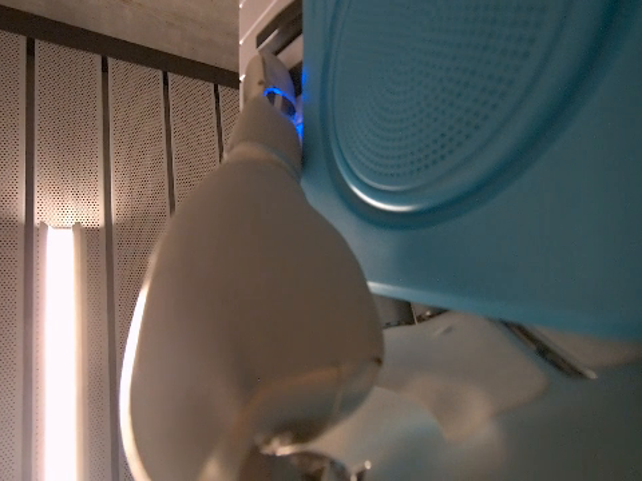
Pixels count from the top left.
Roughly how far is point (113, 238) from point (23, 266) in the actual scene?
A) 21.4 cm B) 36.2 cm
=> A) 21.4 cm
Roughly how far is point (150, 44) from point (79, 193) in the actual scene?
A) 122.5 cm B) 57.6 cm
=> B) 57.6 cm
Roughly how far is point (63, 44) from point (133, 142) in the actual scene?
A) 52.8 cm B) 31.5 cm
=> B) 31.5 cm
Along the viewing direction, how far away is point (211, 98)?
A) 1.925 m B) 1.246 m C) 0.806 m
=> B) 1.246 m
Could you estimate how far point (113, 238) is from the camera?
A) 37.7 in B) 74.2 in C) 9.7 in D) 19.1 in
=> A) 37.7 in
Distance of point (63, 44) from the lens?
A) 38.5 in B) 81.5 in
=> A) 38.5 in
